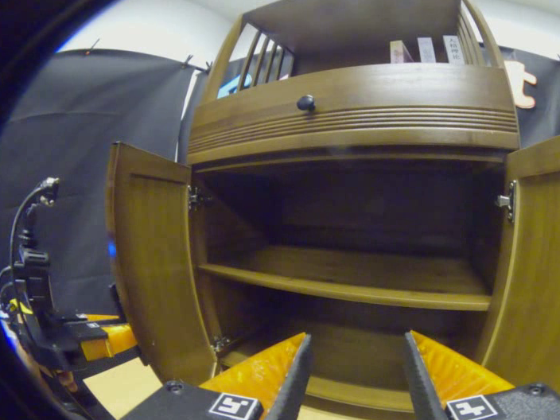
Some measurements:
[request] What's nearer the camera in this picture, the surface at (243,300) or the surface at (556,184)?
[reply] the surface at (556,184)
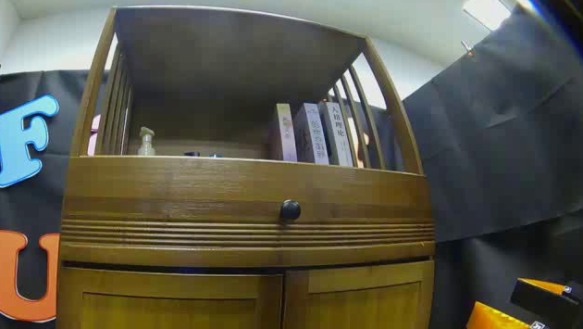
[request] What's nearer the camera in this picture, the small pump bottle at (146,144) or the cabinet at (235,247)?
[reply] the cabinet
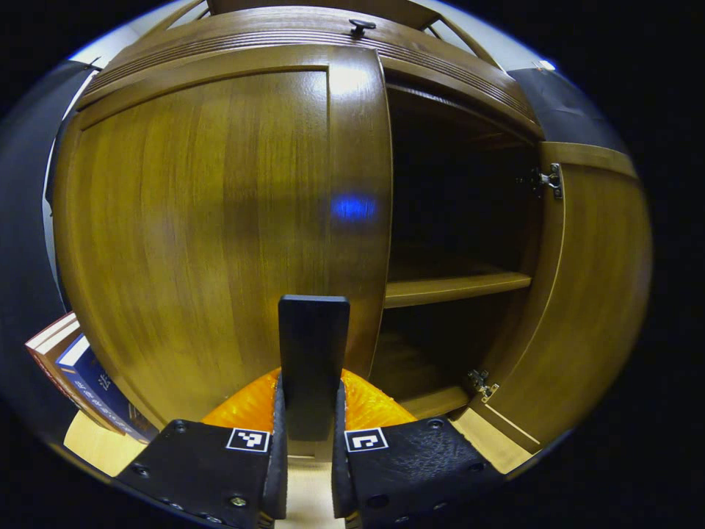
[request] What's nearer the camera in this picture, the shelf at (455,288) or the upright black handle at (313,330)?
[reply] the upright black handle
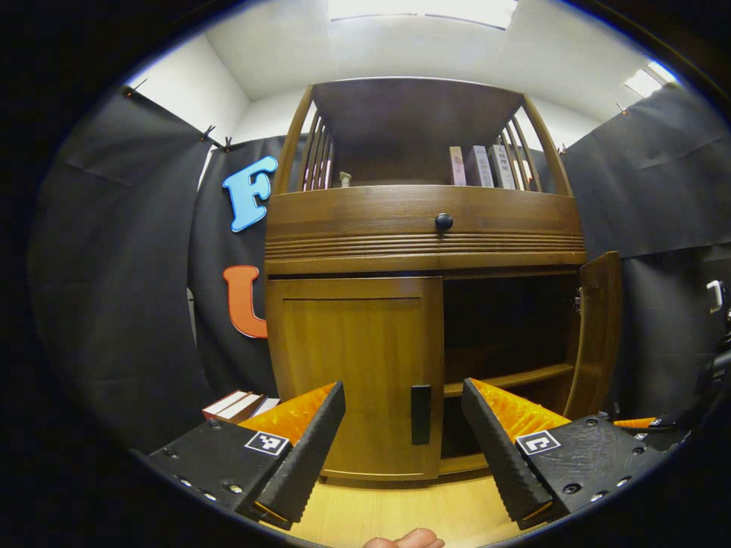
[request] What's nearer the camera in this picture, the black handle at (420,415) or the surface at (231,141)?
[reply] the black handle at (420,415)
